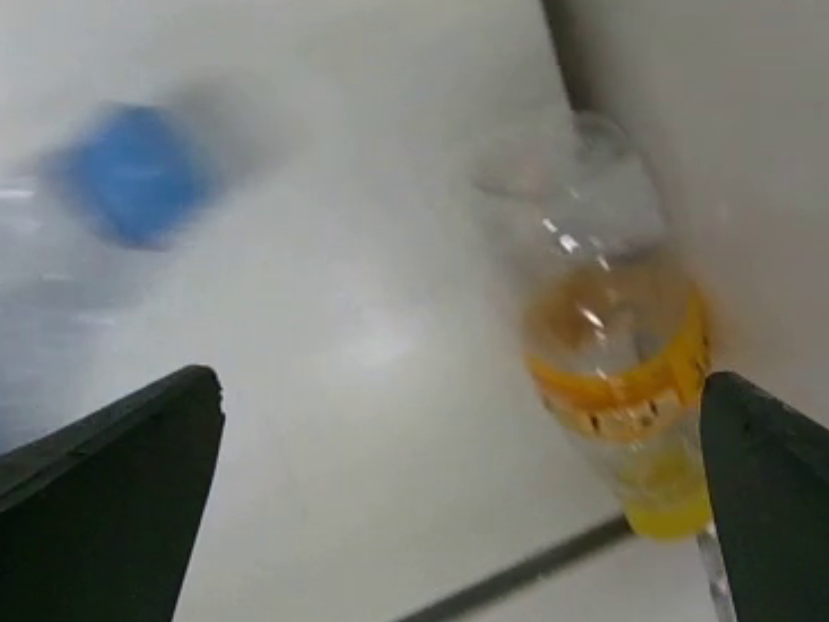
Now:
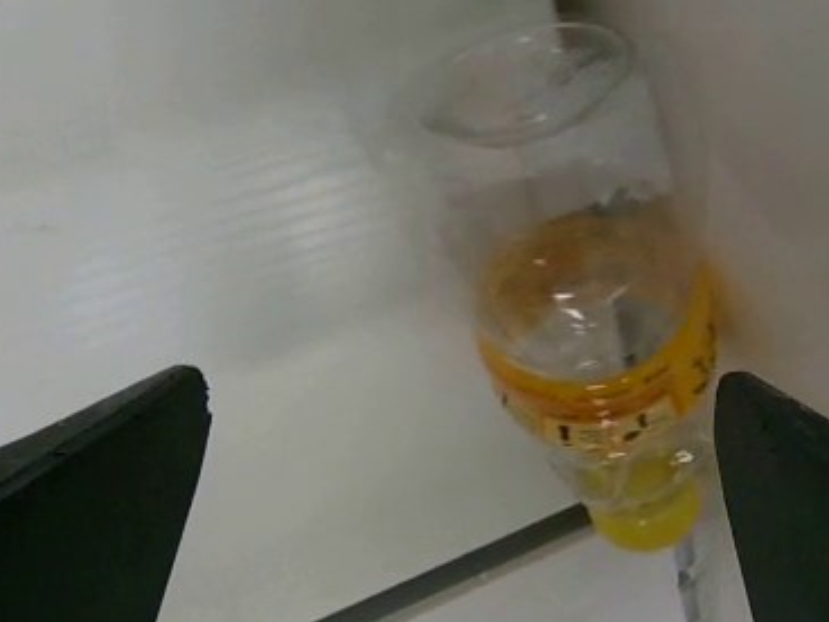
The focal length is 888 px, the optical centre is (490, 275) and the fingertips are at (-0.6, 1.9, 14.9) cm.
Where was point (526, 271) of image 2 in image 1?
[557, 296]
